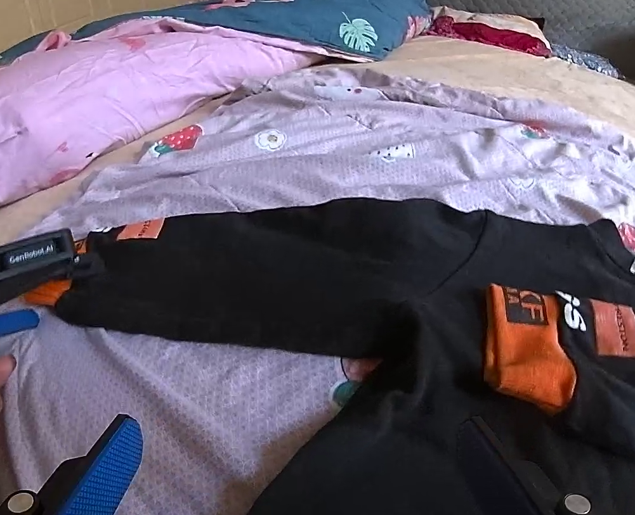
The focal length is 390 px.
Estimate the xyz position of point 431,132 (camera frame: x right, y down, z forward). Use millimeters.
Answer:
(144, -162, 465)

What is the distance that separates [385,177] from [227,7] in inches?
26.22

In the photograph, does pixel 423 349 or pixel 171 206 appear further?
pixel 171 206

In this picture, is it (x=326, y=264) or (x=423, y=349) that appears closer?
(x=423, y=349)

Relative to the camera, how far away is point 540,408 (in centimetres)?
17.8

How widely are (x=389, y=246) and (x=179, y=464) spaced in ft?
0.652

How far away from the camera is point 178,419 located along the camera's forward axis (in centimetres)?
19.0

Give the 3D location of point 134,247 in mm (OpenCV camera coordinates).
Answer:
(-157, -12, 311)

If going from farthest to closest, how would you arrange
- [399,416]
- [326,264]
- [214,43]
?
[214,43] > [326,264] > [399,416]

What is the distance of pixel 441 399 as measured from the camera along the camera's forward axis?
7.42 inches

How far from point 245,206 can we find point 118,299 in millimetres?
139

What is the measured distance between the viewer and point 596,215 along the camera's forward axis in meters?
0.326

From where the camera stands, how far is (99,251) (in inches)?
12.24

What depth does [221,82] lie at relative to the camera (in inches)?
27.34

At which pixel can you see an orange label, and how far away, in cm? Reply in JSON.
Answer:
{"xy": [620, 330], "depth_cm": 21.1}

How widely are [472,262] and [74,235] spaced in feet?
1.209

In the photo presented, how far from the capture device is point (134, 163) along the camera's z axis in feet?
1.538

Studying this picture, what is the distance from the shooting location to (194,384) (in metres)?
0.213

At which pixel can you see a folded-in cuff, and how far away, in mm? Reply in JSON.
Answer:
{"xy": [530, 351], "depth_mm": 201}

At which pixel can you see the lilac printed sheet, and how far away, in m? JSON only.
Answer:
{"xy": [237, 380], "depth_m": 0.215}
